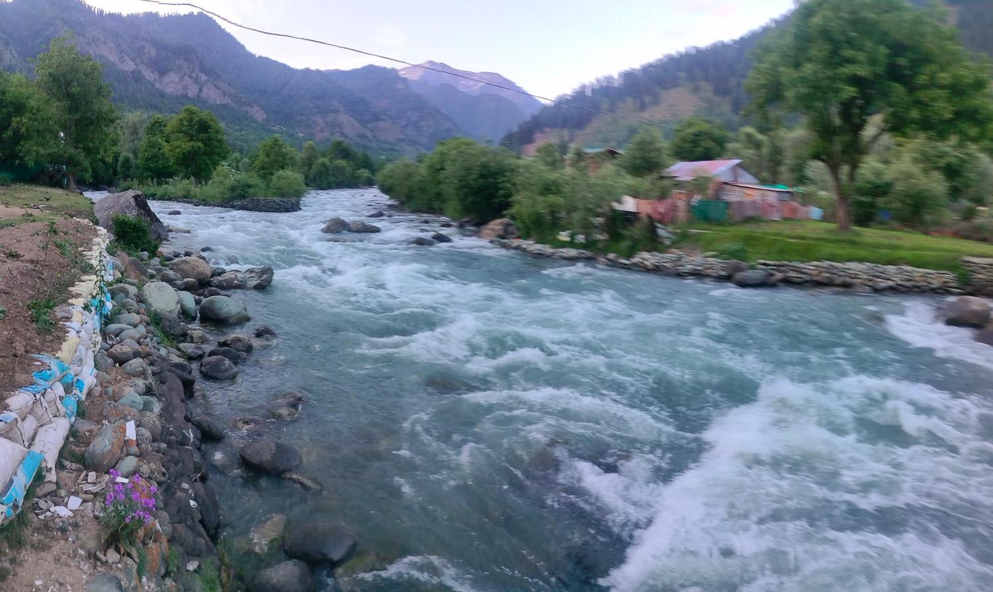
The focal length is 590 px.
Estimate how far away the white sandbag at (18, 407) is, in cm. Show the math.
Endpoints: (27, 392), (13, 412)
Real span ≈ 23.2 cm
Span in the image = √((27 - 13)² + (412 - 392)²) = 24 px
Distance from the camera = focal length · real span / span in the image = 590 · 23.2 / 24 = 570.3 cm
